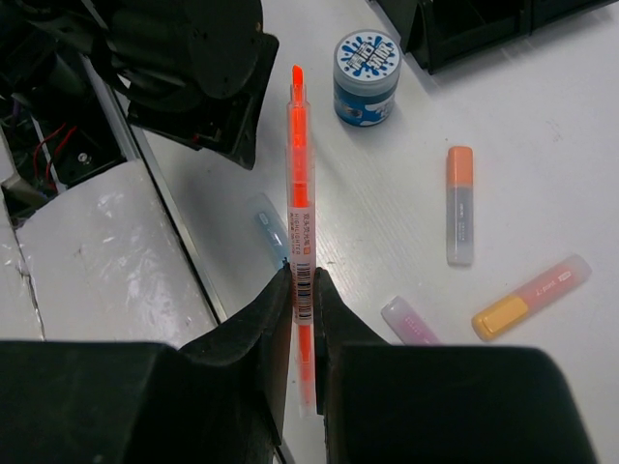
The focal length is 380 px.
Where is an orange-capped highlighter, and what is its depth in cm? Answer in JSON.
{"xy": [573, 271], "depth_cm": 33.7}
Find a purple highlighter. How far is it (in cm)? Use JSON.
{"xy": [402, 319], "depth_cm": 33.6}
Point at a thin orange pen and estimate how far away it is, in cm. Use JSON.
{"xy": [300, 157], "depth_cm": 13.0}
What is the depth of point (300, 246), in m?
0.14
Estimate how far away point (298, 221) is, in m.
0.14
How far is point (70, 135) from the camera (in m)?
0.41
